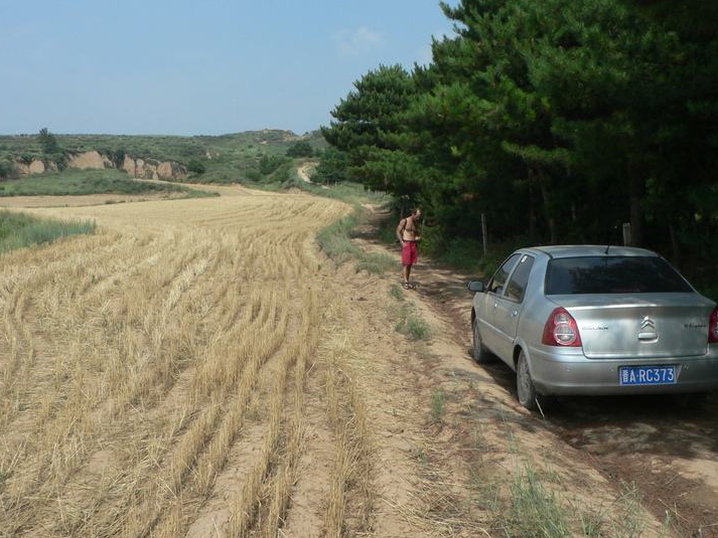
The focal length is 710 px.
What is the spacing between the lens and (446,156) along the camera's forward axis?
19832 millimetres

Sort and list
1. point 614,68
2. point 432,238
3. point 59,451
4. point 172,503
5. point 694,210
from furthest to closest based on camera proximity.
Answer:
point 432,238 > point 694,210 > point 614,68 > point 59,451 > point 172,503

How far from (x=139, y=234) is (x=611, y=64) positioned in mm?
19624

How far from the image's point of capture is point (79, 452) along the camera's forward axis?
5385 millimetres

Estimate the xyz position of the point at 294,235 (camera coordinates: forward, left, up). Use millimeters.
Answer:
(29053, 2634, 1361)

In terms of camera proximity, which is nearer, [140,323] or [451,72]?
[140,323]

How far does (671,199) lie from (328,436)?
6.68 m

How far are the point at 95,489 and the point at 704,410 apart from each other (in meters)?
5.23

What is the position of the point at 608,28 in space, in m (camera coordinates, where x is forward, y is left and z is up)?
(9.88, -3.51, 3.38)

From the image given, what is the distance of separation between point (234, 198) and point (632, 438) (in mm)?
56097

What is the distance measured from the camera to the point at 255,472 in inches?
193

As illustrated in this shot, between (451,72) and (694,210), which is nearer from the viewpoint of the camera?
(694,210)

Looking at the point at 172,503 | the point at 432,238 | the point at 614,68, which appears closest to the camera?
the point at 172,503

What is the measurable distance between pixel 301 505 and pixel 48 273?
12.0m

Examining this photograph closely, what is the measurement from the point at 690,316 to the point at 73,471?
5.01 meters

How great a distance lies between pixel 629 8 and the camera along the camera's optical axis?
7021 millimetres

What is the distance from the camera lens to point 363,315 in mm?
12078

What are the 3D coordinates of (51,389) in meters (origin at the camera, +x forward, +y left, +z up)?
(7.14, 3.07, -1.21)

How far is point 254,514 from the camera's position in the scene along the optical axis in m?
4.37

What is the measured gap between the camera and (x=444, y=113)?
13.1 metres

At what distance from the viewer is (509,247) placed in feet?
59.6

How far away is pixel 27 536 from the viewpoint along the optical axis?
4.16 metres

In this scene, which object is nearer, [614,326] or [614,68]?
[614,326]
